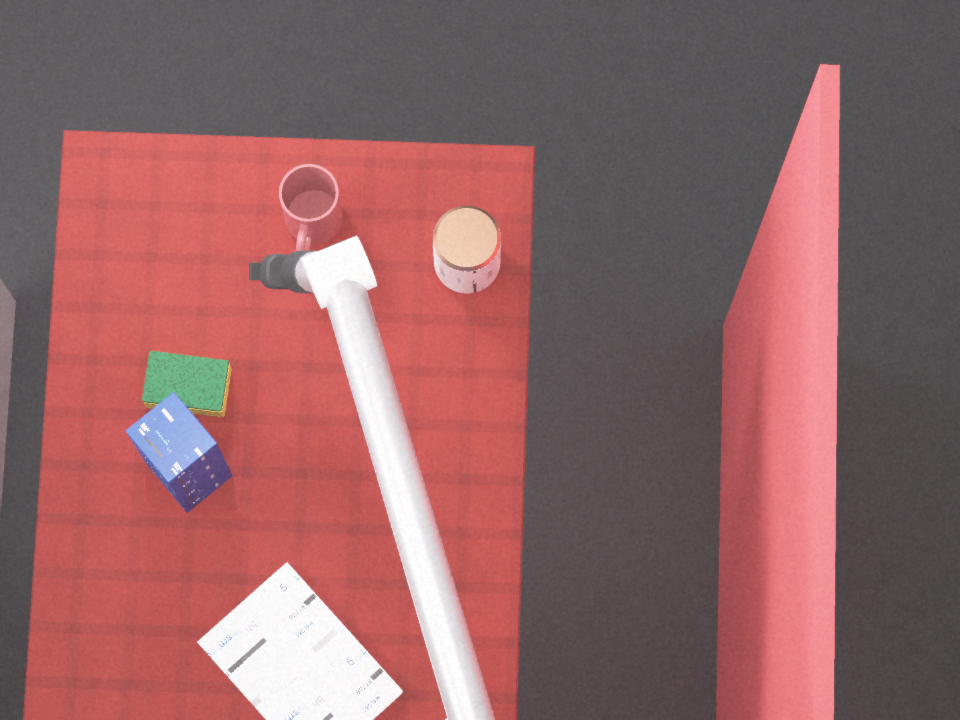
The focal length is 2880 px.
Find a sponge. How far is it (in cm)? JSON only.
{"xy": [188, 382], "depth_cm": 316.4}
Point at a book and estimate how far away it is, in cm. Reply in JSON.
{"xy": [297, 656], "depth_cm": 312.2}
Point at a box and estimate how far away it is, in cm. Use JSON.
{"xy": [180, 452], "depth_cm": 298.6}
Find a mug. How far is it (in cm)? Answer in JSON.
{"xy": [310, 205], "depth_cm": 324.2}
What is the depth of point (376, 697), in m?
3.112
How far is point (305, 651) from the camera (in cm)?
312.3
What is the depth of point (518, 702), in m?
4.037
